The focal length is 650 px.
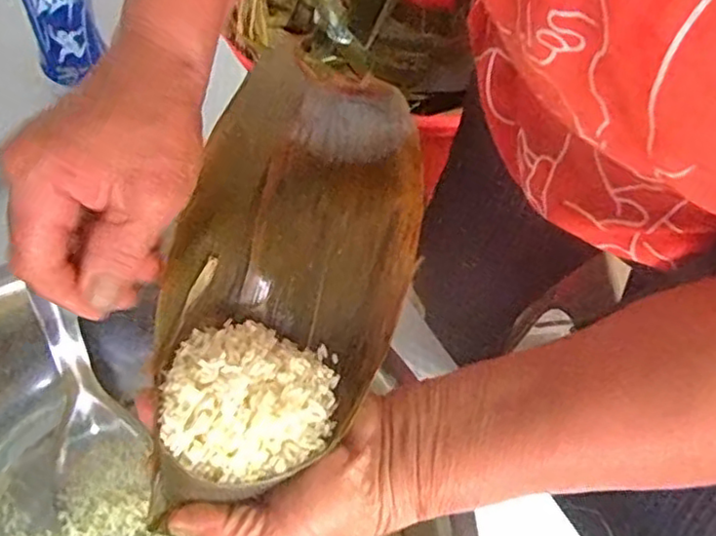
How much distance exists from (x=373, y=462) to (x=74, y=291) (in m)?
0.14

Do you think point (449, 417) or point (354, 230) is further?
point (354, 230)

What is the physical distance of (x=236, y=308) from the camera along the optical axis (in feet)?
0.98

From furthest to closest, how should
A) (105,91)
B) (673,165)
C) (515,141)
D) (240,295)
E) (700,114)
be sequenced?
(515,141)
(240,295)
(105,91)
(673,165)
(700,114)

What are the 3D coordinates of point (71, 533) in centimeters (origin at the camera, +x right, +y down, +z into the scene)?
(-18.6, 17.3, 40.7)

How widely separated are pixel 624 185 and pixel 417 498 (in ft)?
0.64

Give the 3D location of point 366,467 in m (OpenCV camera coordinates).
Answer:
(0.003, 0.083, 0.268)

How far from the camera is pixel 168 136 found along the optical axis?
255mm

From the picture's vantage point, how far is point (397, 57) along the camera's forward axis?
104.5 centimetres

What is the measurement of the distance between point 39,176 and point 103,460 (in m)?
0.27

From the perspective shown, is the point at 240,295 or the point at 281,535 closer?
the point at 281,535

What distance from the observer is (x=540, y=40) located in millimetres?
252

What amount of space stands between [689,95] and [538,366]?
11.6 cm

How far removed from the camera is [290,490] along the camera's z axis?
0.27 m

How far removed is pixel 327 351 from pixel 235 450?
0.07 meters

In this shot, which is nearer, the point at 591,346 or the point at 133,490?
the point at 591,346

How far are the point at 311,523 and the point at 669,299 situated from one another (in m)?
0.17

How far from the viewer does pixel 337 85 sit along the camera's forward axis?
1.02 meters

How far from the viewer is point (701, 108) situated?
0.666ft

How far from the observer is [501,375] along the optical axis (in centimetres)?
27.3

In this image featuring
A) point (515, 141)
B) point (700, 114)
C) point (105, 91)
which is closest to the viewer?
point (700, 114)

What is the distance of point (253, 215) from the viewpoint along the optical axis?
11.87 inches

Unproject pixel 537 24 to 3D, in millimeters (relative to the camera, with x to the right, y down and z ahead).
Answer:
(65, -88, 247)
